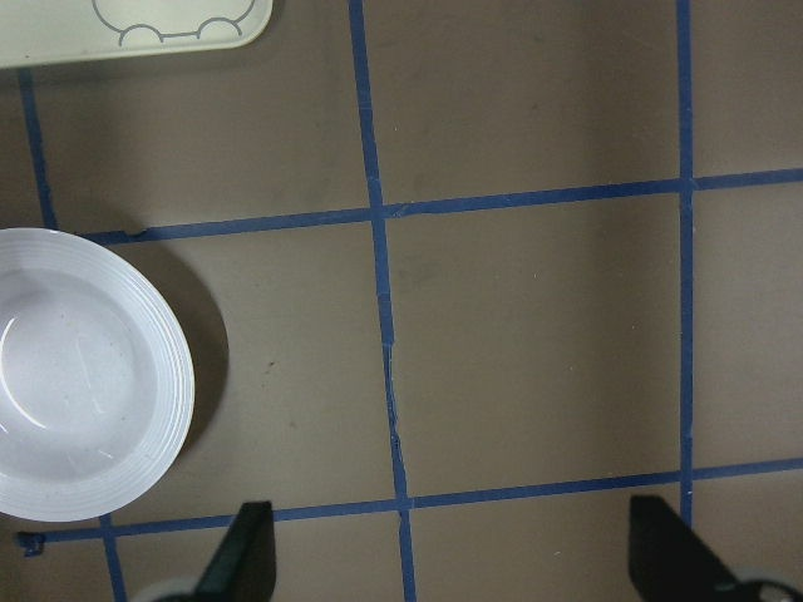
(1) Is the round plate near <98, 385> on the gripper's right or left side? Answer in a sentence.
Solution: In this image, the round plate near <98, 385> sits on the gripper's left.
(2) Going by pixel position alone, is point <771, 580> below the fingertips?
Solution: Yes.
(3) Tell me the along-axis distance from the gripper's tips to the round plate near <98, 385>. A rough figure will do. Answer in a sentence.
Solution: The fingertips would draw level with the round plate near <98, 385> after a forward move of 12 inches.
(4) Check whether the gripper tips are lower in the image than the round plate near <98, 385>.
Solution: Yes.
